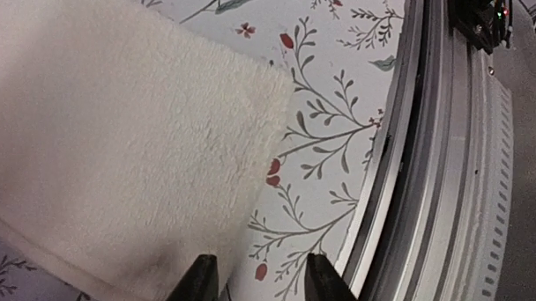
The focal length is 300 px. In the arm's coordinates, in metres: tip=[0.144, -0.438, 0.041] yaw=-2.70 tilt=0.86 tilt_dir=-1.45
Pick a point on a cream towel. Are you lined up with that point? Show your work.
Cream towel: at (131, 133)
Going straight down, the gripper lands at: (235, 256)
Gap right in the picture: about -0.050 m
Gap up in the picture: about 0.051 m
Picture right, in the arm's axes = (cos(yaw), sin(yaw)) = (cos(-2.70), sin(-2.70)) = (-0.904, -0.427)
Picture up, in the arm's axes = (-sin(yaw), cos(yaw)) = (0.427, -0.904)
Move = gap right * picture right + gap up * picture up = -0.050 * (-0.904, -0.427) + 0.051 * (0.427, -0.904) = (0.067, -0.025) m
Goal = tip + move = (0.144, -0.438) + (0.067, -0.025) = (0.211, -0.463) m
Length of the move = sqrt(0.067^2 + (-0.025)^2) = 0.072 m
Lined up (within 0.02 m)? 0.072 >= 0.02, so no
